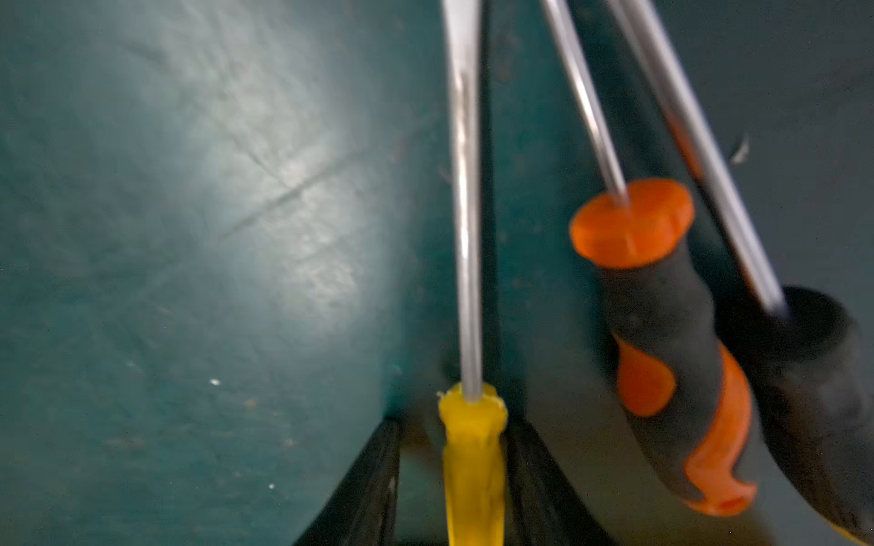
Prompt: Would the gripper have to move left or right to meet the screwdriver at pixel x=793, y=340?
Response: Right

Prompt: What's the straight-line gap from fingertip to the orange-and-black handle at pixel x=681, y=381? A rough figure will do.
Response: 62 millimeters

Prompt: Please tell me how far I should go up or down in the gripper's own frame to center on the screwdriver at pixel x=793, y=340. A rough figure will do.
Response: Up: 46 millimeters

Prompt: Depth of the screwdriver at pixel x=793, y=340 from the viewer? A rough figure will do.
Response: 65 millimeters

